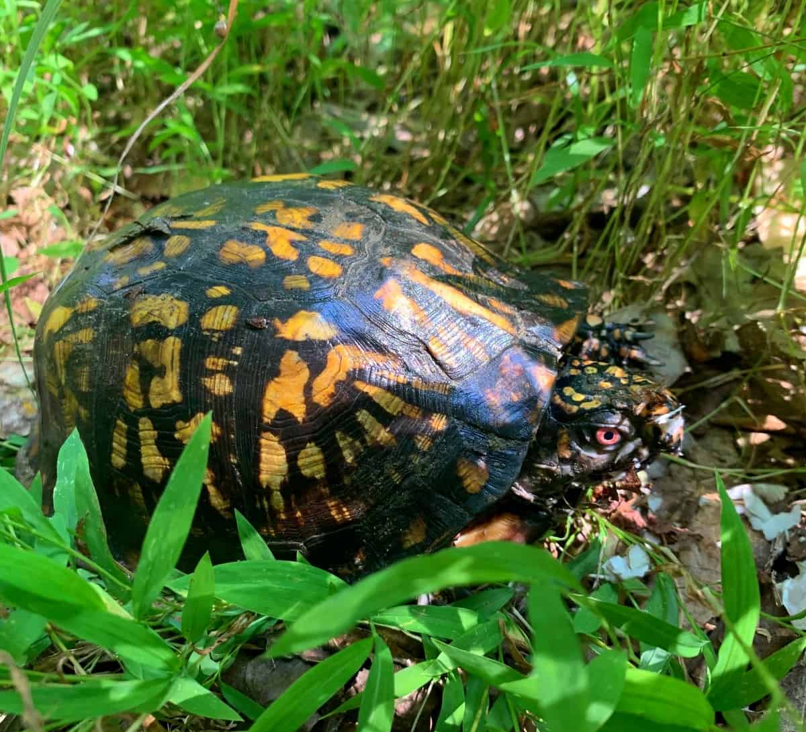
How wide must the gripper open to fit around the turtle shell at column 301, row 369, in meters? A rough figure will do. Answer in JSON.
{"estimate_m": 0.10}

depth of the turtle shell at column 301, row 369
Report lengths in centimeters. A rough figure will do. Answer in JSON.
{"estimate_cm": 23}

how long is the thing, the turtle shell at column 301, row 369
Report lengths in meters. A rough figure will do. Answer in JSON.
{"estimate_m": 0.14}

